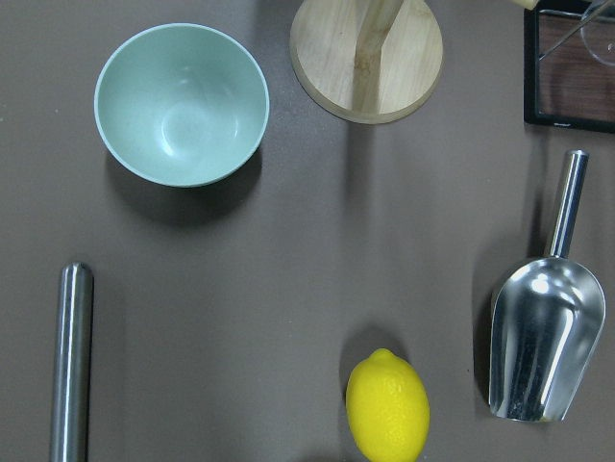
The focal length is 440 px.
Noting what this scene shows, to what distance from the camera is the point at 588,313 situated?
0.378 meters

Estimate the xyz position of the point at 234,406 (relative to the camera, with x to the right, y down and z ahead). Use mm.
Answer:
(-62, 149, 373)

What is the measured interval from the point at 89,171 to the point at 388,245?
10.75 inches

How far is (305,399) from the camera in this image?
380 mm

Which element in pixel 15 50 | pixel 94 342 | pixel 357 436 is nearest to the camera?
pixel 357 436

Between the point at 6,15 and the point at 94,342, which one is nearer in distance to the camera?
the point at 94,342

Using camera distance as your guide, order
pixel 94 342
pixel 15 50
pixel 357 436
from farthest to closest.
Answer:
1. pixel 15 50
2. pixel 94 342
3. pixel 357 436

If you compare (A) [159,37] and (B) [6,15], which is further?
(B) [6,15]

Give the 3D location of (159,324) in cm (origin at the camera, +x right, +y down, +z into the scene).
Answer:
(-12.6, 8.0, 37.5)

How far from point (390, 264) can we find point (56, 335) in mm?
285

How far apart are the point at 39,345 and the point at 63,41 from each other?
0.268 meters

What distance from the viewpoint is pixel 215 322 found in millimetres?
381

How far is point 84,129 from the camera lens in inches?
15.45

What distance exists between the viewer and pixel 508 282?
0.381 meters

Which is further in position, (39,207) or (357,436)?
(39,207)

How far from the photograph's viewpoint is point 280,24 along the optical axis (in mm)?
427

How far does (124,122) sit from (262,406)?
0.263 metres

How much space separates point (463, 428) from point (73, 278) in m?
0.353

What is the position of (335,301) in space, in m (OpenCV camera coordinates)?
(0.024, 0.064, 0.395)

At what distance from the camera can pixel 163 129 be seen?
39.0 centimetres

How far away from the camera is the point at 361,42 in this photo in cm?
40.7

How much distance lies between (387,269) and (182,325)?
0.187m

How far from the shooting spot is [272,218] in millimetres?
399
